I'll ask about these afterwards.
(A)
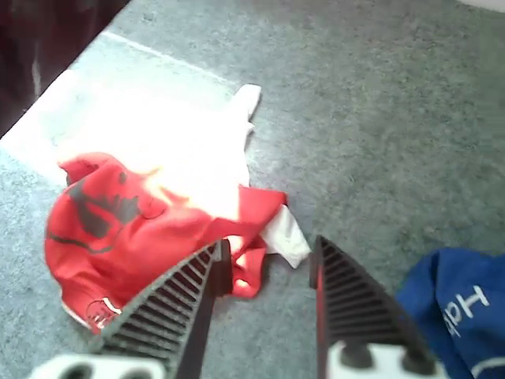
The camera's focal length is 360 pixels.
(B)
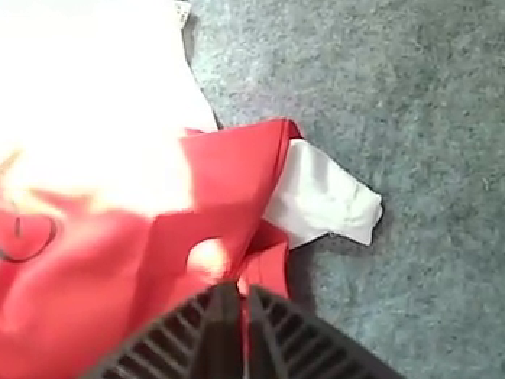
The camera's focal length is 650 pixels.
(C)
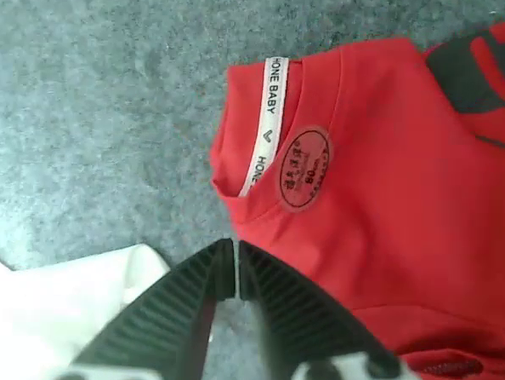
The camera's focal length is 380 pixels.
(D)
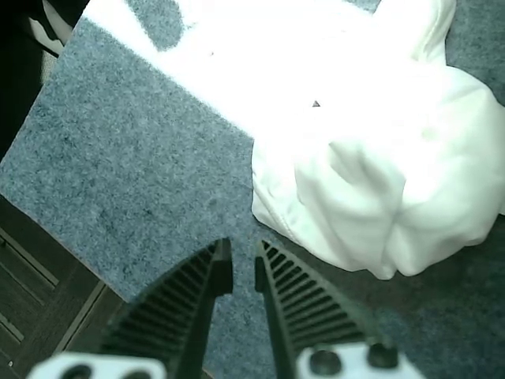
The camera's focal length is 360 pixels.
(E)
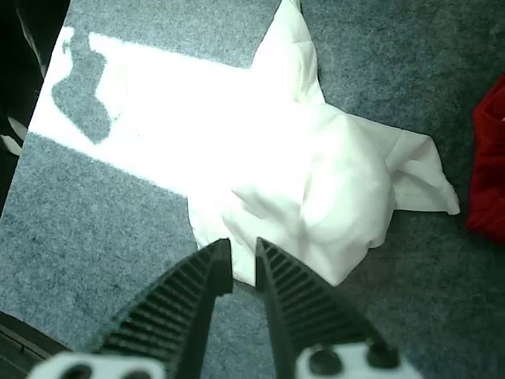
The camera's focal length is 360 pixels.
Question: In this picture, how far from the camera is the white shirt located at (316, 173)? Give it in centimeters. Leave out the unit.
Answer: 24.7

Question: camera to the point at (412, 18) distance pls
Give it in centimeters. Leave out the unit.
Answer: 28.1

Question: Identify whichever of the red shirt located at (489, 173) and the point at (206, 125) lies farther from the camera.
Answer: point at (206, 125)

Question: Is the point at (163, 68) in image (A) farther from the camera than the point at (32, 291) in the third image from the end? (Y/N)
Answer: Y

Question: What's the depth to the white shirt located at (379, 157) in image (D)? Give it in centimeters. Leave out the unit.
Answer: 19.9

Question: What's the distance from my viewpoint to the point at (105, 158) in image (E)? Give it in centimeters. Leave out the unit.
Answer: 35.3

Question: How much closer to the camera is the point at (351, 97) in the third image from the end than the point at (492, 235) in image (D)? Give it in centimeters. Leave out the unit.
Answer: 7.0

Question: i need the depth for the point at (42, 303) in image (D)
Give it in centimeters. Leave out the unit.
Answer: 114.8

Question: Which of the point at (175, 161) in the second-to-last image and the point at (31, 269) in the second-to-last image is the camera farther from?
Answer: point at (31, 269) in the second-to-last image

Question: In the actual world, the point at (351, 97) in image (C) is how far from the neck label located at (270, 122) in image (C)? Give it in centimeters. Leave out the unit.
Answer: 4.0

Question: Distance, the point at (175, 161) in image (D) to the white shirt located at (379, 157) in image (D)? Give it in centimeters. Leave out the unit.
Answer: 17.3

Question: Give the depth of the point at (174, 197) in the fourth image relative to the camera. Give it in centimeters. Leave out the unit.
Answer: 30.5

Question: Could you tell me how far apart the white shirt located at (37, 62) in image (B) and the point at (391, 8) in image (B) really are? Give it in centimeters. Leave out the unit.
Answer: 19.3

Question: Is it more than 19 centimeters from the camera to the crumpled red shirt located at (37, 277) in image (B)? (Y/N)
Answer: Y

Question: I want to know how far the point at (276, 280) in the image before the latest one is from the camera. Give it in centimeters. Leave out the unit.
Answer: 10.8

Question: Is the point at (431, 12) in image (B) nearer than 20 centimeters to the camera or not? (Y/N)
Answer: N

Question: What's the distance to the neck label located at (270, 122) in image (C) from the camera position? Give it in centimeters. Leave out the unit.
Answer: 17.0

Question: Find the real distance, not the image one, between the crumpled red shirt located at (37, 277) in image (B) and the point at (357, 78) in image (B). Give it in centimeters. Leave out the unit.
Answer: 16.4

